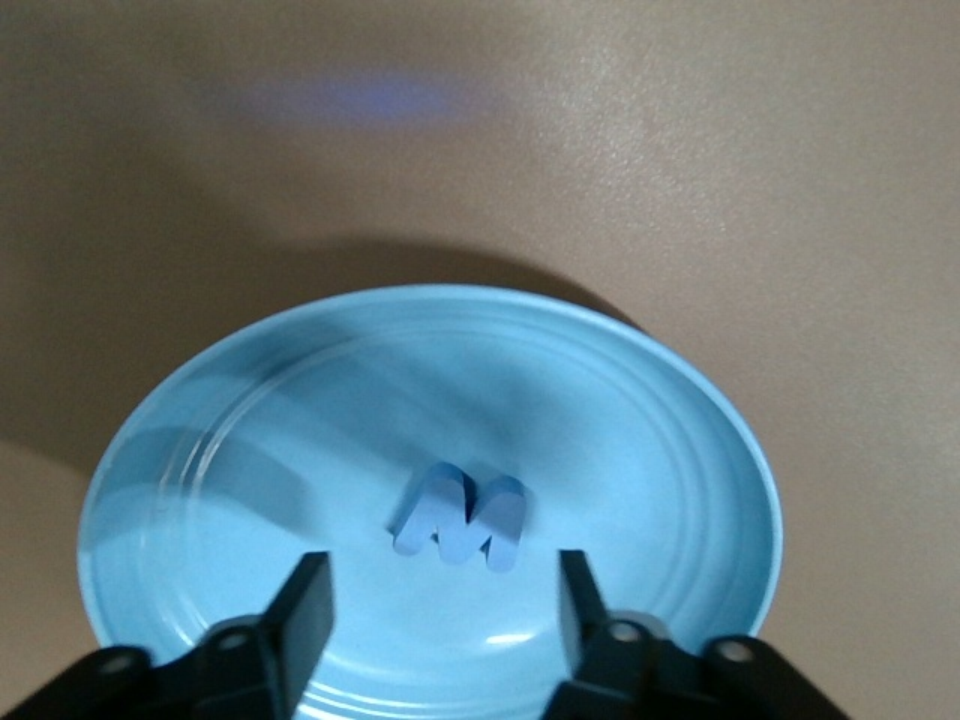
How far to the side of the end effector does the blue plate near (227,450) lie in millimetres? Left by 60 millimeters
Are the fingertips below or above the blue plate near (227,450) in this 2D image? Below
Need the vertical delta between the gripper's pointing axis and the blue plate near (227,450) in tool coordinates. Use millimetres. Up by 35 millimeters
